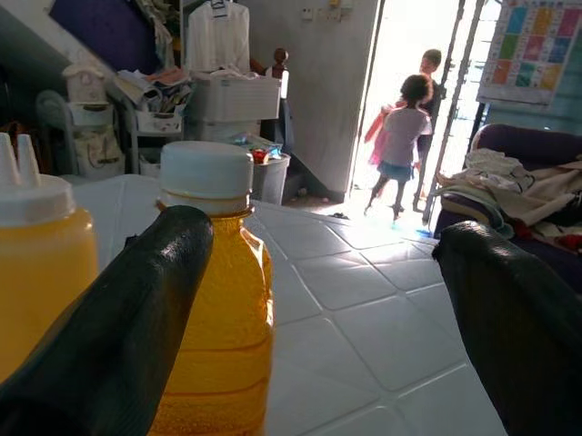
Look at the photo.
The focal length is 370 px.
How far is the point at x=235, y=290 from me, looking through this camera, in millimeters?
~121 mm.
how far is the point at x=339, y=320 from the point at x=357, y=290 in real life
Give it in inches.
~2.7 in.
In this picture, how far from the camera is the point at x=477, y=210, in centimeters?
~146.5 cm.
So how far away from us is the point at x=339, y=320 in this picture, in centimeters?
~37.0 cm.
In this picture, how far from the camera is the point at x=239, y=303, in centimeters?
~12.2 cm.
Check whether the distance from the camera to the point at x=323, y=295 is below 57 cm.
Yes.
